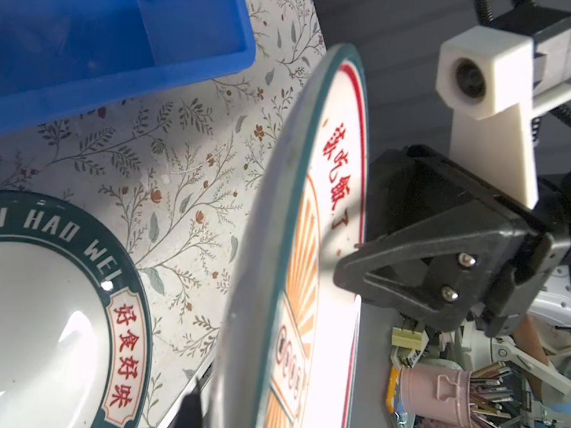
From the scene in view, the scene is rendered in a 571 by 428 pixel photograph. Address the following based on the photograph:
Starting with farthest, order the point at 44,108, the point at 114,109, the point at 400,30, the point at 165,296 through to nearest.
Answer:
the point at 400,30 > the point at 165,296 > the point at 114,109 > the point at 44,108

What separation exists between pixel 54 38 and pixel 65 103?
0.125 meters

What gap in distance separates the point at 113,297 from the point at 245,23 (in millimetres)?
211

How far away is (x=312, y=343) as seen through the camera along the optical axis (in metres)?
0.192

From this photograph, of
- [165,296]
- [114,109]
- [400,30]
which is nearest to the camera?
[114,109]

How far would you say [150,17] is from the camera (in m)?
0.301

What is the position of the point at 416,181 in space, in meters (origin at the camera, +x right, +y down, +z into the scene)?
(0.074, -0.019, 0.250)

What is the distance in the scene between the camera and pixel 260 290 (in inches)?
2.98

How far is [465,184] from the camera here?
0.229 m

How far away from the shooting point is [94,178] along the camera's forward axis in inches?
10.63

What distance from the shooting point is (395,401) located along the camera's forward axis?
80.0cm

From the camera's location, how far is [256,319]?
0.073 m

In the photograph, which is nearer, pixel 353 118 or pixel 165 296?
pixel 353 118

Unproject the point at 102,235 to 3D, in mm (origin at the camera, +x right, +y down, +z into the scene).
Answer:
(-127, 14, 251)

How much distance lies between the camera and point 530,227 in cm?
21.6

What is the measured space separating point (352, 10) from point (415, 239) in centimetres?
55.7

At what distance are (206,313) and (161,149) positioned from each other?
151mm

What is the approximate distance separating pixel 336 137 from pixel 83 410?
0.234m

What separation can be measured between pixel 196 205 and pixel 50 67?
0.560 feet

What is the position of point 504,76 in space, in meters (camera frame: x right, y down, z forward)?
(0.091, -0.056, 0.185)

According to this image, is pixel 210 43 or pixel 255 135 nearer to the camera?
pixel 210 43

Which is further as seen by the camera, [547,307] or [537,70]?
[547,307]

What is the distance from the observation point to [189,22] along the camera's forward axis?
0.950 feet
